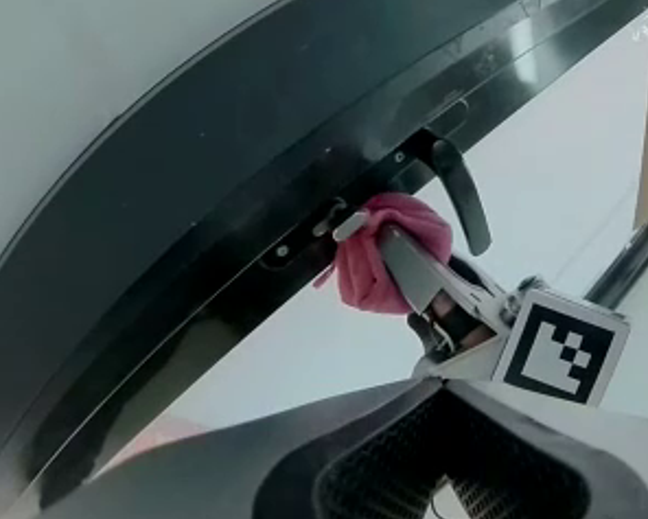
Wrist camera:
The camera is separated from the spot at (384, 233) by 10 inches.
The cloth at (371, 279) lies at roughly 10 inches from the camera.
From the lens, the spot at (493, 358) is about 7 inches away.
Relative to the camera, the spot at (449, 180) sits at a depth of 9 inches.
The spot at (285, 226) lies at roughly 8 inches from the camera.
